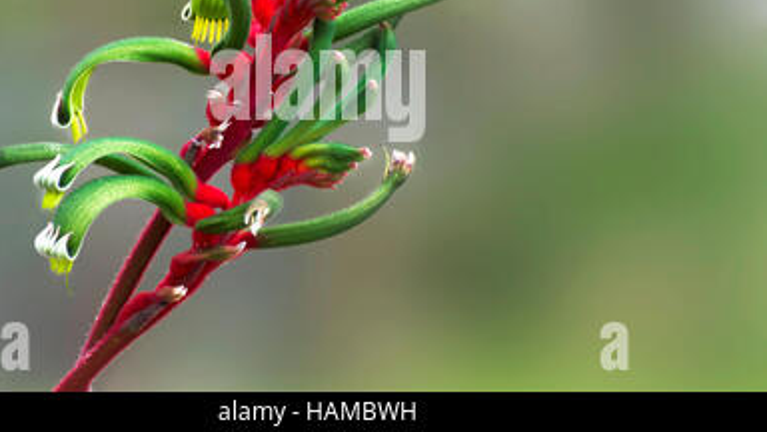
- From this vantage point, how far off is the kangaroo paw flower near (232, 119), in centimetres? Tell me briefly.
- Looks like 57.2 centimetres.
- What depth would a depth sensor at the camera report for the curved green flower tube near (36, 157), in centimetres? Tell me briefly.
- 55.0 centimetres.
- How far back from the lens is the red flower stem near (130, 281), in centimetres? Tell me briefly.
- Somewhere near 56.3 centimetres.
